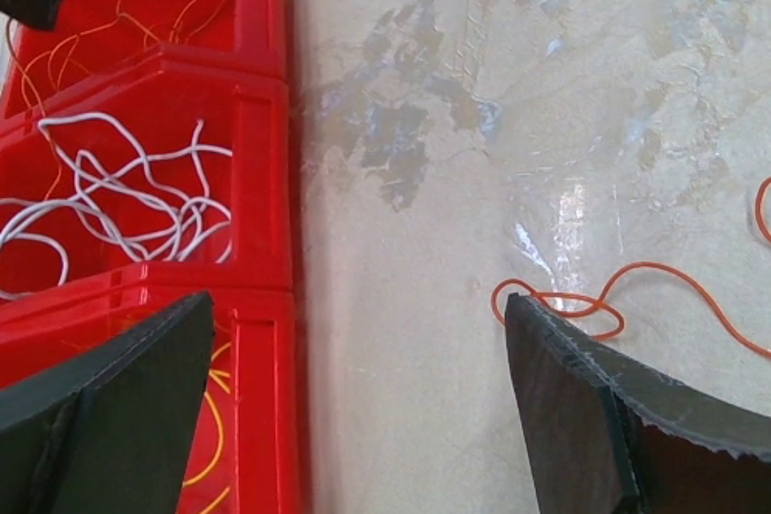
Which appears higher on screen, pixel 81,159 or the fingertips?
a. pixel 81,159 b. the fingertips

a. pixel 81,159

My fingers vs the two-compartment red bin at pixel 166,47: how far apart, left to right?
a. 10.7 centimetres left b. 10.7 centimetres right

a. 10.7 centimetres left

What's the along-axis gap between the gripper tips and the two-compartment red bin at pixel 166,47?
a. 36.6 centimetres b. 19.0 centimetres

b. 19.0 centimetres

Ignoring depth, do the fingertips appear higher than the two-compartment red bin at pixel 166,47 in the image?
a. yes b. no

b. no

